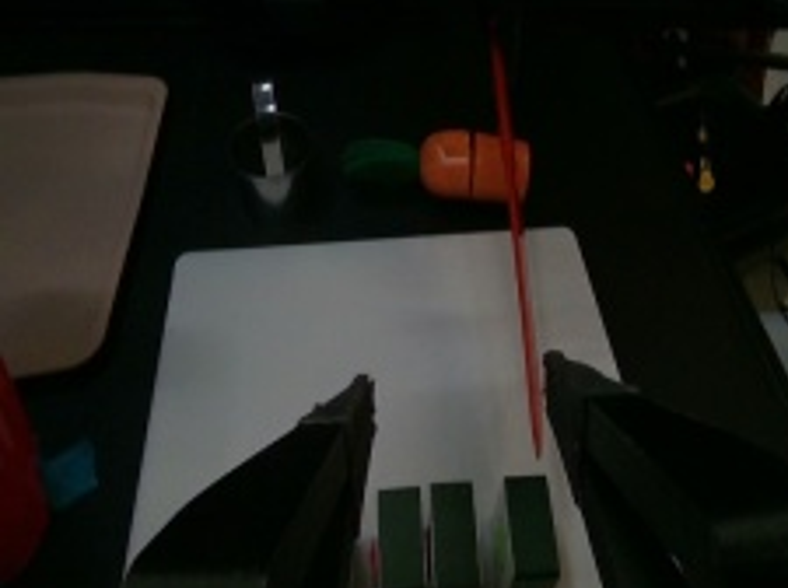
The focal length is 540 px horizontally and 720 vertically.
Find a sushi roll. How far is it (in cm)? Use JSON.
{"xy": [457, 547], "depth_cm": 21.5}
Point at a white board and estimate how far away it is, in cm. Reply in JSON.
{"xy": [316, 327], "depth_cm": 30.4}
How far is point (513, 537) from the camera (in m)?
0.218
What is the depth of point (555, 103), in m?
0.428
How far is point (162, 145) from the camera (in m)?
0.383
